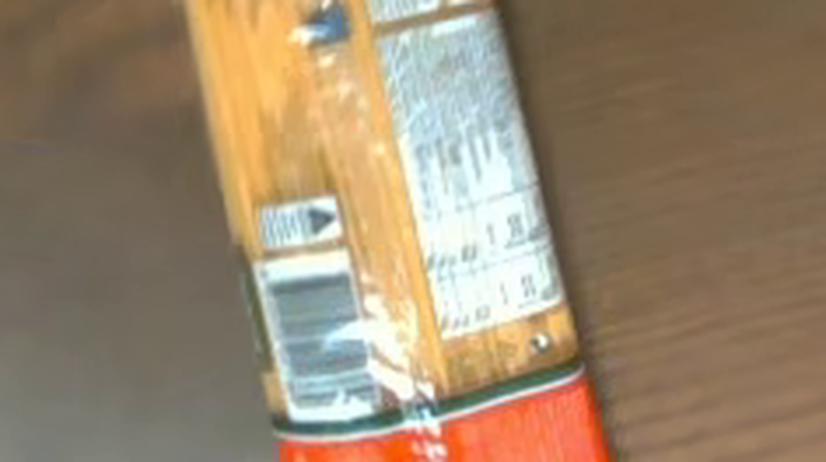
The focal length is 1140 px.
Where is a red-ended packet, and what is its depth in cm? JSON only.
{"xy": [351, 127], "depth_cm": 29.2}
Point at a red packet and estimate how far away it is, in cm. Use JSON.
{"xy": [351, 57], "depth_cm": 29.1}
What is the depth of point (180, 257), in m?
0.325
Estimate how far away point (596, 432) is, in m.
0.307
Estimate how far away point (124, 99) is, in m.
0.324
